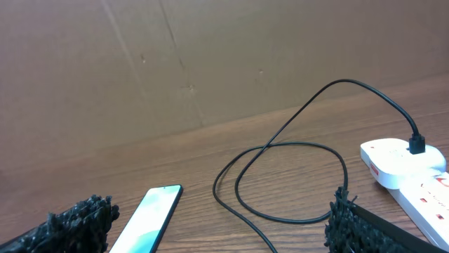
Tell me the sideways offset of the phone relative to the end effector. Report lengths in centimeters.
left 12.7
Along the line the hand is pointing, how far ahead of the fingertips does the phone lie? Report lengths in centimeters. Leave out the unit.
16.7
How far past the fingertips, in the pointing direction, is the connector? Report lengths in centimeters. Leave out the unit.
15.7
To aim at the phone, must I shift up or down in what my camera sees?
down
